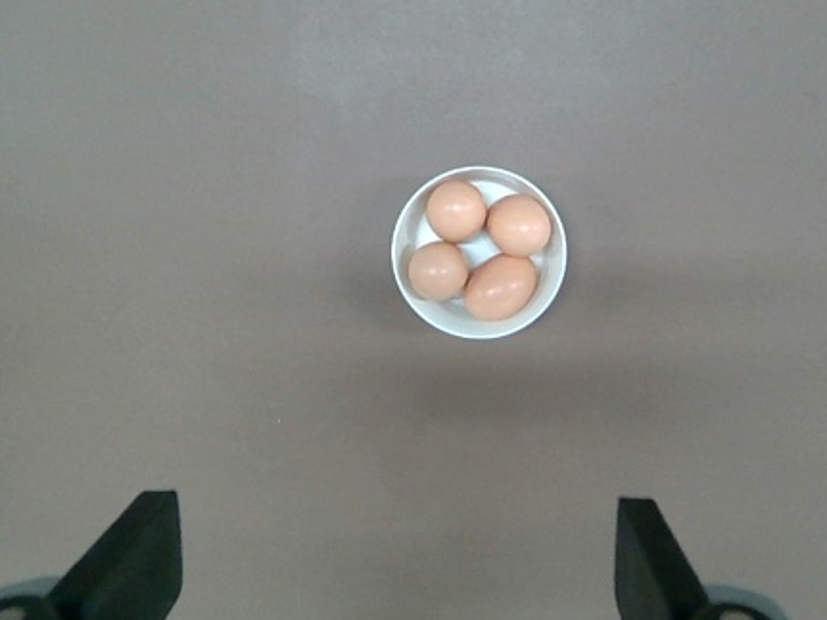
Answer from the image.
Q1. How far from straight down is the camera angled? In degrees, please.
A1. 15°

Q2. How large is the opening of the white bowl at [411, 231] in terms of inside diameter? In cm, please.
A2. 11.0 cm

